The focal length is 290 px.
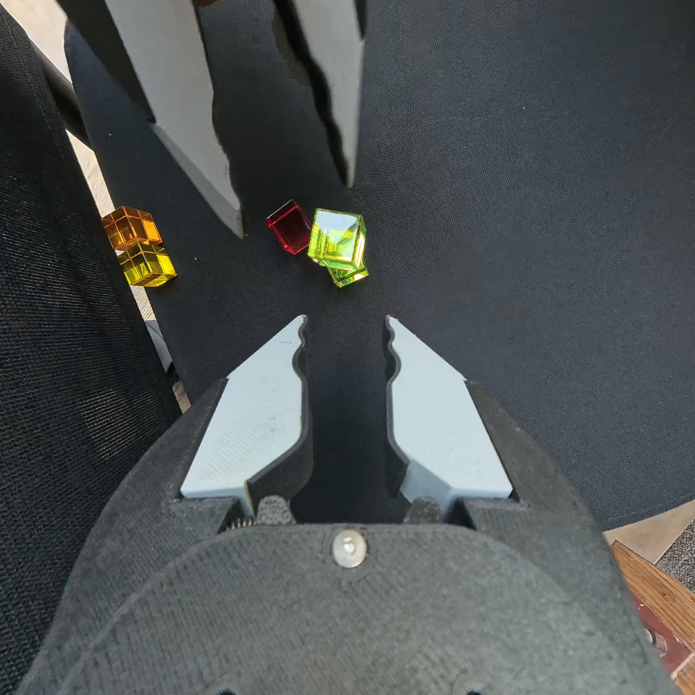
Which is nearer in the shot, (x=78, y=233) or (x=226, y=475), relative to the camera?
(x=226, y=475)

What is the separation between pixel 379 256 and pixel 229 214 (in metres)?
0.105

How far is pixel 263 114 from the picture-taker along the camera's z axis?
212 mm

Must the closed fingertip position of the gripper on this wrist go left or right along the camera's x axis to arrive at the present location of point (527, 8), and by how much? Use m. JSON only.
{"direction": "right", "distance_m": 0.114}

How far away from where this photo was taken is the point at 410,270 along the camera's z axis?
21.1 cm

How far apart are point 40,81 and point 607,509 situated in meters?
0.495

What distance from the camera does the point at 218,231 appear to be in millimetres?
231

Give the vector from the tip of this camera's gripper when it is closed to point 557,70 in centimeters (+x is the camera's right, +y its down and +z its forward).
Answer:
(13.5, -16.3, 3.4)

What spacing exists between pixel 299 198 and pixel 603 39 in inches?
8.47

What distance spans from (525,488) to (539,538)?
0.034 feet

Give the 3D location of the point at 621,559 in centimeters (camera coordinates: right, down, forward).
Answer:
(60.7, 47.1, 64.7)

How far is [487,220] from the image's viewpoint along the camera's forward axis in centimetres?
20.0

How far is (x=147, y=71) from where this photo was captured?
0.099 m

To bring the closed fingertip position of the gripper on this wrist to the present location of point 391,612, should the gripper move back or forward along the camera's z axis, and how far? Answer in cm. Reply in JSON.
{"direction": "back", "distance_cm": 11.0}

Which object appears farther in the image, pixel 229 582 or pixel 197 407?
pixel 197 407

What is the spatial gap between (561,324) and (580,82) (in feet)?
0.505

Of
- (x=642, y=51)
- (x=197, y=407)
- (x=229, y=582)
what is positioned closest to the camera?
(x=229, y=582)

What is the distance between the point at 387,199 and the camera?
20.8cm

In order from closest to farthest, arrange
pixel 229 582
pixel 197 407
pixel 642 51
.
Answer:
pixel 229 582, pixel 197 407, pixel 642 51

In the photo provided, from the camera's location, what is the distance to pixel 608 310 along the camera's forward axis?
195mm

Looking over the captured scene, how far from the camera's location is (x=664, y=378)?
0.194 meters

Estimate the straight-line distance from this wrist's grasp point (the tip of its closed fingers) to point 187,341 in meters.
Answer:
0.168

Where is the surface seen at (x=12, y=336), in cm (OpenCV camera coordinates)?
(-15.1, -0.5, 13.1)

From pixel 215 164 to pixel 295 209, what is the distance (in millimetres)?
83

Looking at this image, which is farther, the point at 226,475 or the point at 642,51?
the point at 642,51

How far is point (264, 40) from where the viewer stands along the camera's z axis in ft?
0.667

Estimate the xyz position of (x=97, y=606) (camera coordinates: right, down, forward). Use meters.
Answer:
(-0.039, 0.041, 0.046)
